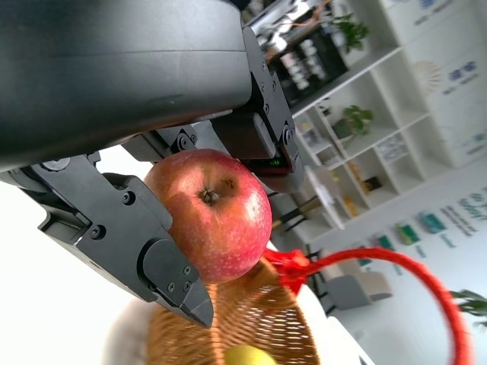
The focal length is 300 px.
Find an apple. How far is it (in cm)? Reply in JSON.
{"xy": [215, 201], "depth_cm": 13.8}
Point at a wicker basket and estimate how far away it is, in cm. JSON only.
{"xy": [257, 313], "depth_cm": 32.0}
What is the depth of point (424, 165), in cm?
360.9
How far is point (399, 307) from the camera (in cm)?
263.0
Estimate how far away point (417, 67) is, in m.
3.03
